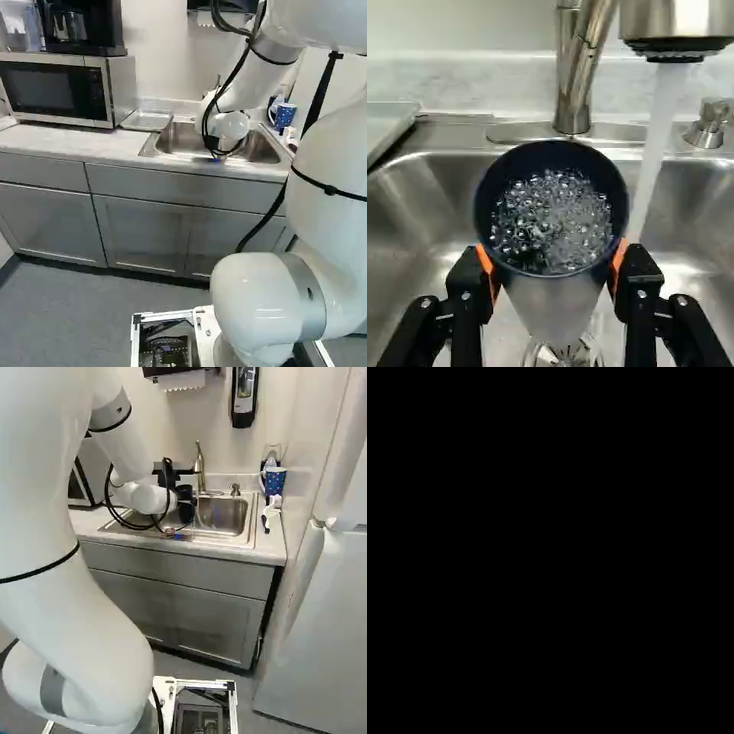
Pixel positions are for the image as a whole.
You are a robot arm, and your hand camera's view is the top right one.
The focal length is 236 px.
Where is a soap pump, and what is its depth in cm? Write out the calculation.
Position in the image: (711, 122)
Edges: (703, 148), (730, 98)
Size in pixels = sqrt((730 - 703)^2 + (148 - 98)^2) = 57 px
True size ≈ 7.0 cm
Depth = focal length * true size / size in pixels = 236 * 7.0 / 57 = 29.0 cm
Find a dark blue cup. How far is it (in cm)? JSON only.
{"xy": [485, 193], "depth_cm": 12.2}
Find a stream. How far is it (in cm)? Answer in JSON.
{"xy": [658, 134], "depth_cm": 12.4}
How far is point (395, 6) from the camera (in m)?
0.349
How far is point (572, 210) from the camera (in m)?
0.136
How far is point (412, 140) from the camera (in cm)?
35.7
